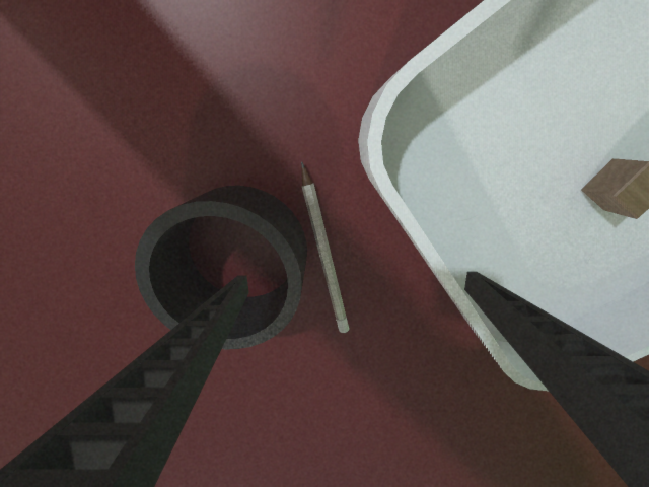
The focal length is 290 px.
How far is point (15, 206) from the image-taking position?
0.635ft

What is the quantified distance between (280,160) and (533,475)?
384mm

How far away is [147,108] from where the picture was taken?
6.75 inches

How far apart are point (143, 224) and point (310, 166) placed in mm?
122

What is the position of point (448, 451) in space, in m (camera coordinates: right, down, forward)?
(0.119, 0.200, 0.275)

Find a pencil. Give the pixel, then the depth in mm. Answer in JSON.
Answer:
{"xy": [323, 250], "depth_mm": 195}

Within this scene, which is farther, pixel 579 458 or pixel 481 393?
pixel 579 458

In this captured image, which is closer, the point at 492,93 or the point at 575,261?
the point at 492,93

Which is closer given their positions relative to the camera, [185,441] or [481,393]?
[481,393]

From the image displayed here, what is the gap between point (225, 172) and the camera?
0.184 metres

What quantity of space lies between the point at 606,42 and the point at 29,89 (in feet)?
1.071

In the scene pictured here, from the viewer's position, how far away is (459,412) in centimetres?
25.7

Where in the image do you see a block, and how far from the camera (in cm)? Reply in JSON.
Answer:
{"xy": [621, 188], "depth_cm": 16.1}

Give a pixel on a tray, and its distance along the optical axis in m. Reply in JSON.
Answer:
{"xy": [523, 163], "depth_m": 0.178}

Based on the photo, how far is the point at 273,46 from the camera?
16.0cm

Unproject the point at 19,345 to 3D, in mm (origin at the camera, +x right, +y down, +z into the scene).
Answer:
(-249, 83, 235)

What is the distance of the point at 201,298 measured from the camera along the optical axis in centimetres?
19.5

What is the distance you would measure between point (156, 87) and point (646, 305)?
1.133 ft

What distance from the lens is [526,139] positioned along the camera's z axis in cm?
17.3

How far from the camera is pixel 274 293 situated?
208mm
